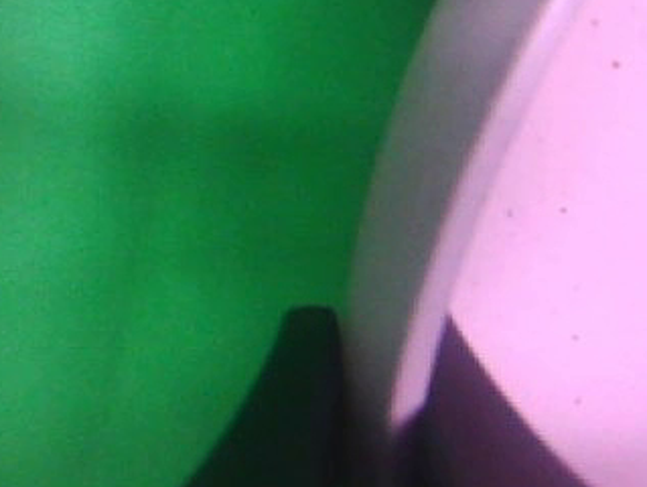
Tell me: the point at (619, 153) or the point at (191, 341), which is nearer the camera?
The point at (619, 153)
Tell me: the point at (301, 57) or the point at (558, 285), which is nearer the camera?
The point at (558, 285)
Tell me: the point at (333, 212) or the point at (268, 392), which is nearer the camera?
The point at (268, 392)
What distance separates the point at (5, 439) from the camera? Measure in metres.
0.193 m
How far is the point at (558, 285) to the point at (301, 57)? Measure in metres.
0.090 m
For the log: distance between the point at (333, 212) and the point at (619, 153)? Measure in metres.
0.097 m
